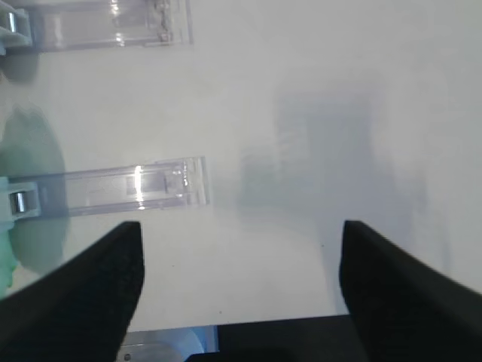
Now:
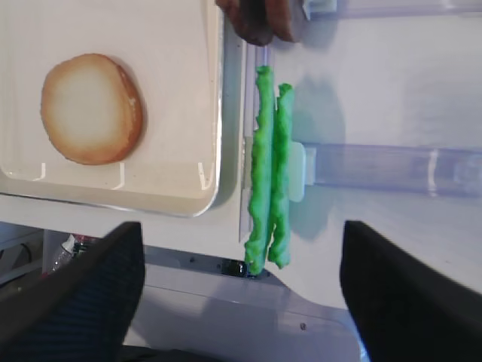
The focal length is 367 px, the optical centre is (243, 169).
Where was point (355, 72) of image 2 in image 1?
[63, 103]
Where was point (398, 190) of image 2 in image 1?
[121, 210]
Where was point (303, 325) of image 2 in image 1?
[127, 356]
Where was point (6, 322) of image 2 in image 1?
on the gripper
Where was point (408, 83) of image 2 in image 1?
[112, 110]
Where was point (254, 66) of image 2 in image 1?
out of view
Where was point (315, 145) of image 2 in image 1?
[33, 179]
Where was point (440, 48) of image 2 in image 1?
[133, 78]
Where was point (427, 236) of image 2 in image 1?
[153, 248]
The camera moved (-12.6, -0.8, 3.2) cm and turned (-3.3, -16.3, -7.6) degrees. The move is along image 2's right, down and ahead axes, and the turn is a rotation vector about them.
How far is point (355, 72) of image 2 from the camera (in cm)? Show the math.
Match in image 1: (63, 103)
Lens distortion: small
With the camera's turn undone = (63, 103) rotated by (3.3, 16.3, 7.6) degrees = (188, 73)
Disparity in x = 188 - 355 = -167 px
Pixels from centre = 188 - 243 = -55 px
Depth = (focal length * move right - pixels from centre * move ahead) / disparity = (367 * (-12.6) - (-55) * 3.2) / (-167) = (-4624.2 - (-176)) / (-167) = -4448.2 / (-167) = 26.6 cm
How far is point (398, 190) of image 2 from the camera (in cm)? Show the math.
Match in image 1: (121, 210)
Lens distortion: small
With the camera's turn undone = (121, 210) rotated by (3.3, 16.3, 7.6) degrees = (227, 178)
Disparity in x = 227 - 398 = -171 px
Pixels from centre = 227 - 243 = -16 px
Depth = (focal length * move right - pixels from centre * move ahead) / disparity = (367 * (-12.6) - (-16) * 3.2) / (-171) = (-4624.2 - (-51.2)) / (-171) = -4573 / (-171) = 26.7 cm
